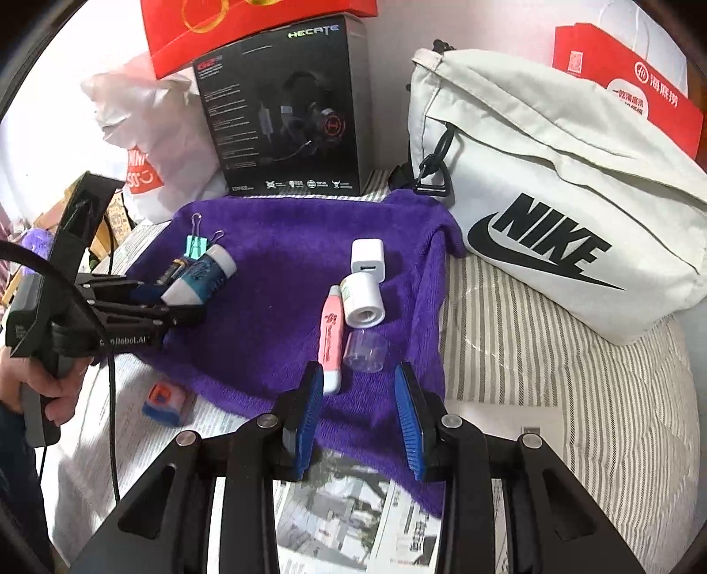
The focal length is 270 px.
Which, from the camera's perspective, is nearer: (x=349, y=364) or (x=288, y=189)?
(x=349, y=364)

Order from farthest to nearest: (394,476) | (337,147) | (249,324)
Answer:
(337,147) > (249,324) > (394,476)

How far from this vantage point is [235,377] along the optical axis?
7.31 inches

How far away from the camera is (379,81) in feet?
0.91

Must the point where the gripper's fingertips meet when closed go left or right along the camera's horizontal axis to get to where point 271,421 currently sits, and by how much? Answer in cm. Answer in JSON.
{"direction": "left", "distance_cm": 2.8}

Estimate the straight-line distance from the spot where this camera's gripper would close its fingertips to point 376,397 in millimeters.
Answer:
50

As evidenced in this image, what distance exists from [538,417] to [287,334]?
0.20m

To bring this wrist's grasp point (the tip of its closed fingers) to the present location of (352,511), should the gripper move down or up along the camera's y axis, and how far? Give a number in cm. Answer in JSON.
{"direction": "down", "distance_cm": 9.1}

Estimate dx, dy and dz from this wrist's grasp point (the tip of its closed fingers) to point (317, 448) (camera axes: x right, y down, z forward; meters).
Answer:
(-0.028, 0.059, 0.025)

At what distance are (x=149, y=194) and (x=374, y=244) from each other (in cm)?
35.4

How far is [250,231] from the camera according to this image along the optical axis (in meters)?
0.30

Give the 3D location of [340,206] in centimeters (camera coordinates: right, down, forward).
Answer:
(-1.9, -9.4, 26.1)

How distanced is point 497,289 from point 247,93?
355mm

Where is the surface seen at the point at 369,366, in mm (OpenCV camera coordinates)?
(7, 43, 174)

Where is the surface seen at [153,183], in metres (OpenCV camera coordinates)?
(-0.294, -0.167, 0.278)

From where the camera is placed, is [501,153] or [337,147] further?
[337,147]

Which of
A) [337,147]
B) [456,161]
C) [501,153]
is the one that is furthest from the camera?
[337,147]

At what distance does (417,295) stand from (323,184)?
0.707 ft

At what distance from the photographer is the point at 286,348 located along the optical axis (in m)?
0.20

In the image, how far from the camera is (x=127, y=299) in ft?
0.59

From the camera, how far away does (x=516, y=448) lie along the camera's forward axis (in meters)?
0.06

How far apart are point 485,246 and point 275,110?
280 millimetres

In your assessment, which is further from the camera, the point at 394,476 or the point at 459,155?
the point at 459,155

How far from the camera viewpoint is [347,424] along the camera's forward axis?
0.15 m

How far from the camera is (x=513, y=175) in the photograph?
6.47 inches

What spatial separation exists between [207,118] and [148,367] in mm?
321

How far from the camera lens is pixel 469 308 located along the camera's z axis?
8.46 inches
